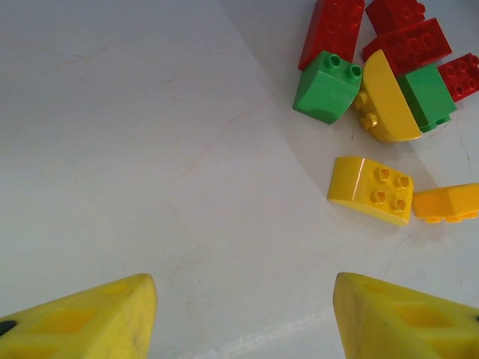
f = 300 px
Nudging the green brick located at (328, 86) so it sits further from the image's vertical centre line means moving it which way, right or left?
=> right
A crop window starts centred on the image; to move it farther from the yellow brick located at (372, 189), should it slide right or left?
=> left
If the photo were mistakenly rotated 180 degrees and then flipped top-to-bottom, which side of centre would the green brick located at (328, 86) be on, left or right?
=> left
